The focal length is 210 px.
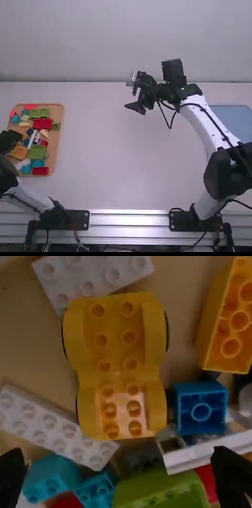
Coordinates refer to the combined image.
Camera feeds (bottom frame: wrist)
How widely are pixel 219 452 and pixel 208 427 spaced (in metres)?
0.053

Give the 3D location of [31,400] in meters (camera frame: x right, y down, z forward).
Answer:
(-0.070, 0.014, 0.148)

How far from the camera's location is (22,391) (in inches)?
5.85

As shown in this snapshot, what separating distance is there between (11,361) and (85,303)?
0.070 metres

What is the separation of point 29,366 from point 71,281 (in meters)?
0.065

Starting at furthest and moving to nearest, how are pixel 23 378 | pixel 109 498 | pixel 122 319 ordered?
pixel 109 498, pixel 23 378, pixel 122 319

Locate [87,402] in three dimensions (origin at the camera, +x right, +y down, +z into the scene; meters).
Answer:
(-0.024, 0.013, 0.127)

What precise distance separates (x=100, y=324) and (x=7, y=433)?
11.8cm

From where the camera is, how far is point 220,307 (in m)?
0.122

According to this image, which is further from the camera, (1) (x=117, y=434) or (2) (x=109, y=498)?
(2) (x=109, y=498)

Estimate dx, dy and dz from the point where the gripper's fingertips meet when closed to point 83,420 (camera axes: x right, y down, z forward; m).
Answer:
(-0.024, -0.011, 0.035)

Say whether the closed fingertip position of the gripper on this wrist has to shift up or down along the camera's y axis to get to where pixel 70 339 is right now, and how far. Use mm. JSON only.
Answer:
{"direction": "up", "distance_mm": 59}

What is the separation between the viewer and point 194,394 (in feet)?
0.449

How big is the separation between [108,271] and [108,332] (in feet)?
0.129

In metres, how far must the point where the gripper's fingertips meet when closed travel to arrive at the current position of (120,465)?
0.091

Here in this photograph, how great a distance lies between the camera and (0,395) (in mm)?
146

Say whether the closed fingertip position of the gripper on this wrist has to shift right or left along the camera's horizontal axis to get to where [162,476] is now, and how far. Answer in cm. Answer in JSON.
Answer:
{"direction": "right", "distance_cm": 2.9}

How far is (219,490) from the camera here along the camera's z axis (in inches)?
3.52

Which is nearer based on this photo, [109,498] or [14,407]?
[14,407]

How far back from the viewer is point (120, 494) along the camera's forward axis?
144mm

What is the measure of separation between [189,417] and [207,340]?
52mm

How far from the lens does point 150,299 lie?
116 millimetres

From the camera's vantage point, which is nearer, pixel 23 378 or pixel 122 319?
pixel 122 319

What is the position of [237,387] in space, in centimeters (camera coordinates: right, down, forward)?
(8.6, 0.4, 16.0)

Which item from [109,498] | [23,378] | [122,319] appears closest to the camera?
[122,319]

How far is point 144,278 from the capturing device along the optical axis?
0.132 meters

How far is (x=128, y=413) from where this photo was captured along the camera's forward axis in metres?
0.133
